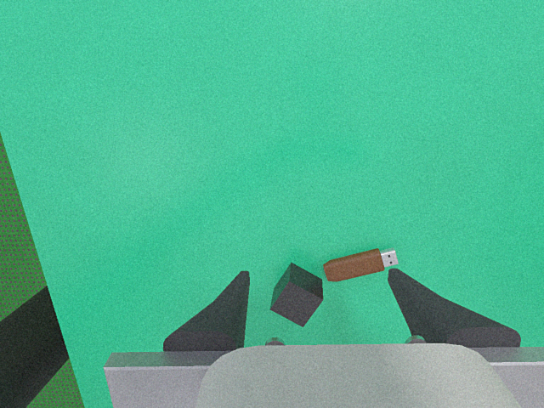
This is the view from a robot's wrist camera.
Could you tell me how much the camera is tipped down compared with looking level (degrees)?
70
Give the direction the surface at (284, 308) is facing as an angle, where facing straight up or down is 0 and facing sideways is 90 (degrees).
0
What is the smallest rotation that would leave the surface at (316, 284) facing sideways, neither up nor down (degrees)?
0
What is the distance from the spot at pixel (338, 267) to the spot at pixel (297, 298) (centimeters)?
3.8
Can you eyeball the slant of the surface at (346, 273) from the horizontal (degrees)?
2
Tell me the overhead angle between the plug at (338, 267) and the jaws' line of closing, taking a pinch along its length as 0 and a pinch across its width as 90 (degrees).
17
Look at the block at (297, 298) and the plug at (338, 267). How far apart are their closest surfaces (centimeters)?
0.5
